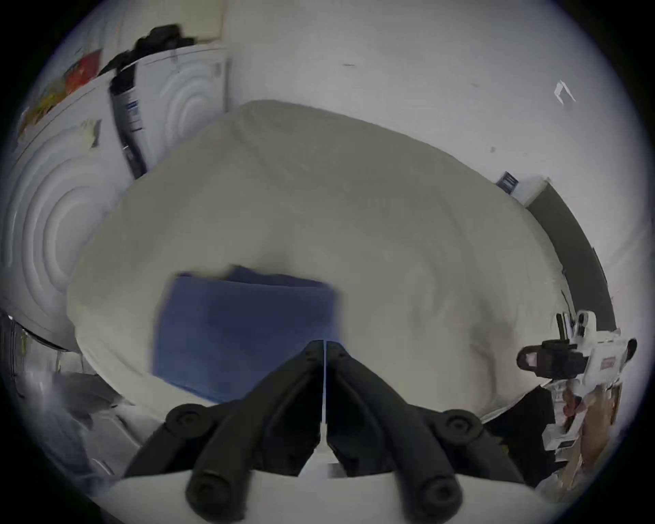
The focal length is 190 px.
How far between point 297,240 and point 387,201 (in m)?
0.238

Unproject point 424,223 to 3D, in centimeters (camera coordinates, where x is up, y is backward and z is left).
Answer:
(9.0, -40.7, -22.3)

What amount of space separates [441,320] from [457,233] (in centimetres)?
26.5

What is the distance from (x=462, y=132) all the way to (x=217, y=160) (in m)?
1.214

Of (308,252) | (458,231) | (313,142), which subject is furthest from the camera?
(313,142)

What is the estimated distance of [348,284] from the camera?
0.936ft

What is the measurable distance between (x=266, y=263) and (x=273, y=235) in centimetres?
5.4

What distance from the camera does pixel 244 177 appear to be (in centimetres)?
36.6

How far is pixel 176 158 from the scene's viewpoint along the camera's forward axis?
1.232 feet

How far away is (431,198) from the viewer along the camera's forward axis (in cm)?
47.9

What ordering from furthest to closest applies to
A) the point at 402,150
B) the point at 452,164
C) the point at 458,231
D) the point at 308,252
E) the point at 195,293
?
the point at 452,164, the point at 402,150, the point at 458,231, the point at 308,252, the point at 195,293

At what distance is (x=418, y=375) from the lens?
0.232m

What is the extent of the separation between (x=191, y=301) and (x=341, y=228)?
268mm

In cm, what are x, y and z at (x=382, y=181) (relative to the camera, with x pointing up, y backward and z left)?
(21.1, -46.0, -14.3)

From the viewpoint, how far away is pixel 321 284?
27.5 cm

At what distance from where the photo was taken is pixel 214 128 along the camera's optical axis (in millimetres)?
490

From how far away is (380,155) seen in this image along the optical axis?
559 mm

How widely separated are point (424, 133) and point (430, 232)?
85.0 centimetres

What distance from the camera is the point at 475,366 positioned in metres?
0.252

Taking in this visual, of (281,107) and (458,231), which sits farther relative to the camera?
(281,107)

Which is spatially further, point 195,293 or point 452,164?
point 452,164

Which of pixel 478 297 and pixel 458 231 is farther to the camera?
pixel 458 231

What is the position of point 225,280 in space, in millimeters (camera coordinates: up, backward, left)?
(-25, -243, 142)
